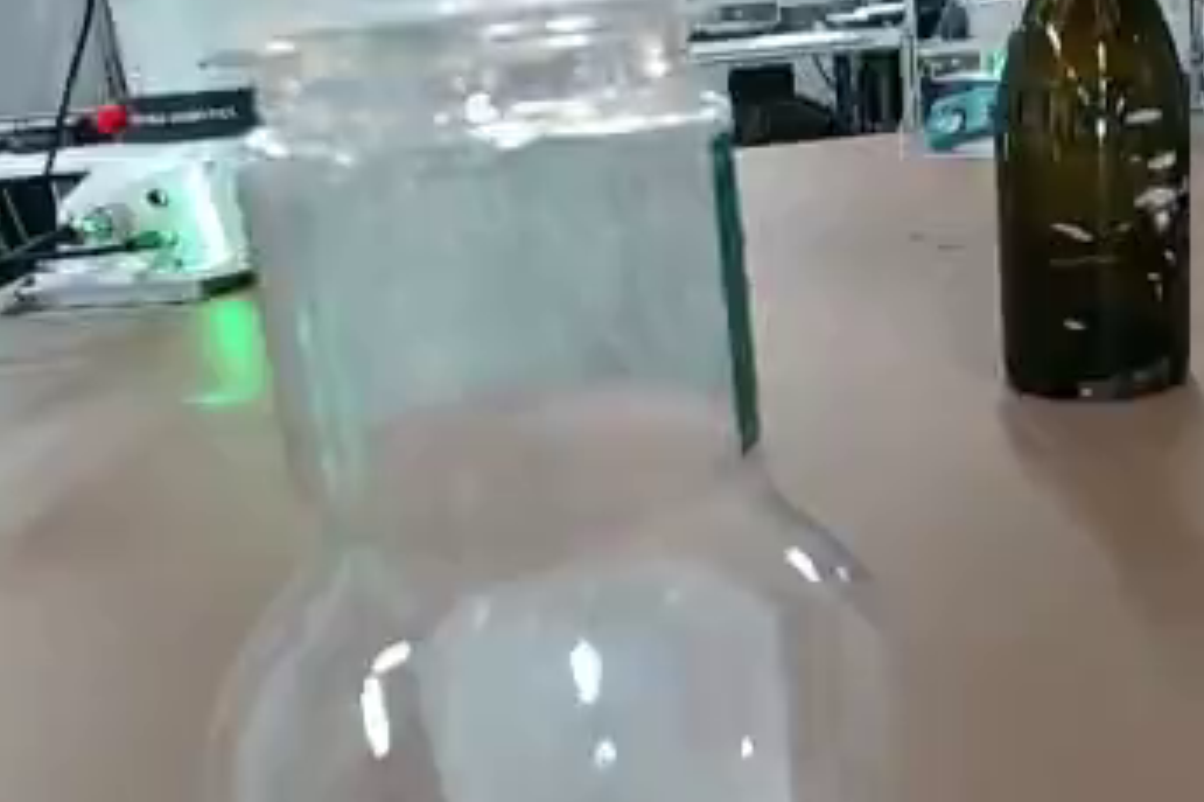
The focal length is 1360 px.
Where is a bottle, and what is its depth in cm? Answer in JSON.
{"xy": [1097, 148], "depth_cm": 57.8}
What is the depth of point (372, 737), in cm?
10.5
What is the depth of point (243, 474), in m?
0.610
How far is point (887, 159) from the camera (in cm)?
153.9
